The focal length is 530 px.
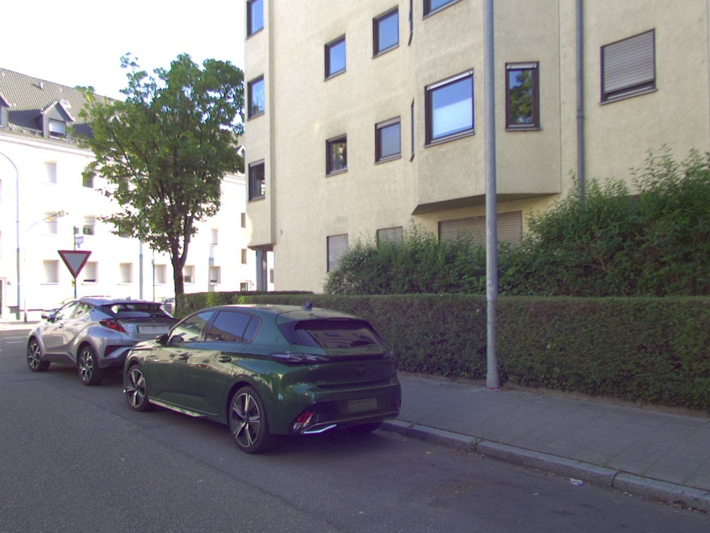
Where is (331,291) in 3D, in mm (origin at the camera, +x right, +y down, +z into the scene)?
(-567, 560, 12260)

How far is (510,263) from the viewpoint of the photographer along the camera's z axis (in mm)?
9377

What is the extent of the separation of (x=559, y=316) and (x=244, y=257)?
40223 mm

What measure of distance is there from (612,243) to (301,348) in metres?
5.13

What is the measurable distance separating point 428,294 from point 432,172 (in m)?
2.75

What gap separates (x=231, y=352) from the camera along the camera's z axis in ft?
17.3

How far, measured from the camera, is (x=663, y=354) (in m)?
6.52

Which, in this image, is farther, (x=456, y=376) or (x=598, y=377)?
(x=456, y=376)

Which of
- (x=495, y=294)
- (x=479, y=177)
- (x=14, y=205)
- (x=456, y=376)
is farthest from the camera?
(x=14, y=205)

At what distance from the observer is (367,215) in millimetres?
14123

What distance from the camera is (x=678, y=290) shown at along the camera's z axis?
7.43 metres

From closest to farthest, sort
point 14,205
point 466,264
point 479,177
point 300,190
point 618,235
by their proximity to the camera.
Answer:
1. point 618,235
2. point 466,264
3. point 479,177
4. point 300,190
5. point 14,205

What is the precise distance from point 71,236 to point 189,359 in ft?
105

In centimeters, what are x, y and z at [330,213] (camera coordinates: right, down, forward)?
(-73, -146, 1517)

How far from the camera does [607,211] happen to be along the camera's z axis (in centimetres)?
810

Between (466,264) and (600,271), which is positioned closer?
(600,271)

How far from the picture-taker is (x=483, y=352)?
8408mm

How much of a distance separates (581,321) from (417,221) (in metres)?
6.30

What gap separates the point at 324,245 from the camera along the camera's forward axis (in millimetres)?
15301

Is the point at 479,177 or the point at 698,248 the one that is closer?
the point at 698,248

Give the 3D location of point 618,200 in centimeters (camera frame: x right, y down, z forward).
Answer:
(401, -98, 856)

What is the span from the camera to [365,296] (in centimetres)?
1007

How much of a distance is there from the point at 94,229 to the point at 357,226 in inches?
1057
